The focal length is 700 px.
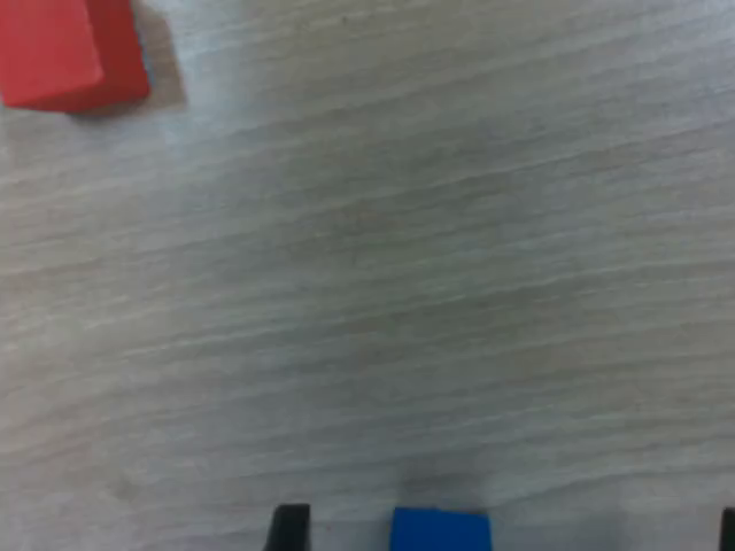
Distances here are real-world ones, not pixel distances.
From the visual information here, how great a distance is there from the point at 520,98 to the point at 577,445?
8.9 cm

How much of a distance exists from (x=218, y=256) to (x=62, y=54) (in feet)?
0.19

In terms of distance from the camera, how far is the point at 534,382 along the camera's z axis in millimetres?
181

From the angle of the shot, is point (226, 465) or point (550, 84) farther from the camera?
point (226, 465)

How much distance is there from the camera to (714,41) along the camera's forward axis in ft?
0.53

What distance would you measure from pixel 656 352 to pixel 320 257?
87 mm

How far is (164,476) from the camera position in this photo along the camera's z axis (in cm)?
19.7

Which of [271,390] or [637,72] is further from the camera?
[271,390]

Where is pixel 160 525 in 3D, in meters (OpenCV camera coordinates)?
(-0.058, 0.070, 0.200)

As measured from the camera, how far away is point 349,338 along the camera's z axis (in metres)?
0.18

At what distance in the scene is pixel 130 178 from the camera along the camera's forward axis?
0.603ft

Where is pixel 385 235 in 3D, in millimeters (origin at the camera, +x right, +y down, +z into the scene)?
(5, -11, 179)

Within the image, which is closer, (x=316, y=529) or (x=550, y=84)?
(x=550, y=84)

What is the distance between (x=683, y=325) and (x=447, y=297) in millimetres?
58

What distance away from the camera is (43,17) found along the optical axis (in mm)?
153

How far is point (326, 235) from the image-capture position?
18.0 cm

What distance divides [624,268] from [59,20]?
141 mm

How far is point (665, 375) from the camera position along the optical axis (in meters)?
0.18

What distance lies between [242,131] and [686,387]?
0.421 ft

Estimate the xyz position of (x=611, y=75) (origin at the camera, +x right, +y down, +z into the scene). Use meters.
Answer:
(0.057, -0.048, 0.166)

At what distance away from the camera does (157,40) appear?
0.18m
